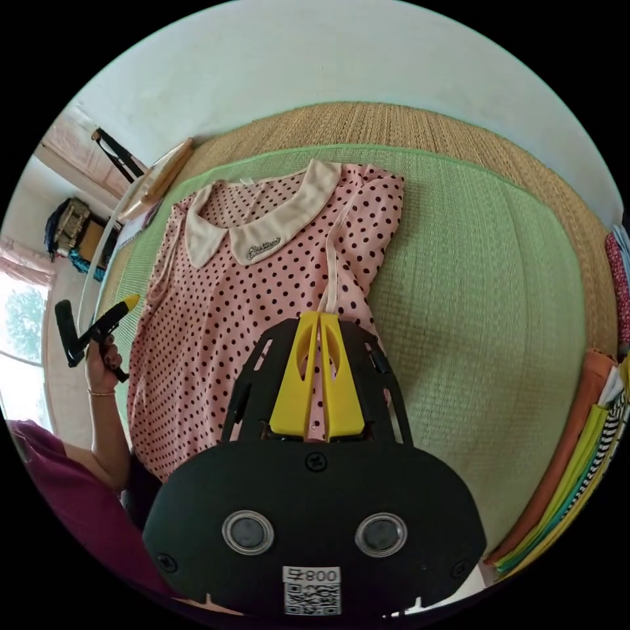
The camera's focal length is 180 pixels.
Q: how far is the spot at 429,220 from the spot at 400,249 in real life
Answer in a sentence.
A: distance from the spot at 400,249 to the spot at 429,220 is roughly 7.2 cm
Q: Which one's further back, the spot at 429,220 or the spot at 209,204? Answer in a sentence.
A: Ranking the spot at 429,220 and the spot at 209,204 by depth, the farther comes out as the spot at 209,204.
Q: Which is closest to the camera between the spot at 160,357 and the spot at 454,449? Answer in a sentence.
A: In this photo, of the spot at 160,357 and the spot at 454,449, the one closer to the camera is the spot at 454,449.
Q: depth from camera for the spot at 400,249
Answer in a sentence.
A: The distance between the lens and the spot at 400,249 is 21.6 cm.
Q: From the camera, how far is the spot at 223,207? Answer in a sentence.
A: The spot at 223,207 is at a depth of 32.0 cm.
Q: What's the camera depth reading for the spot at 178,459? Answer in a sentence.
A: From where the picture was taken, the spot at 178,459 is about 22.7 cm away.
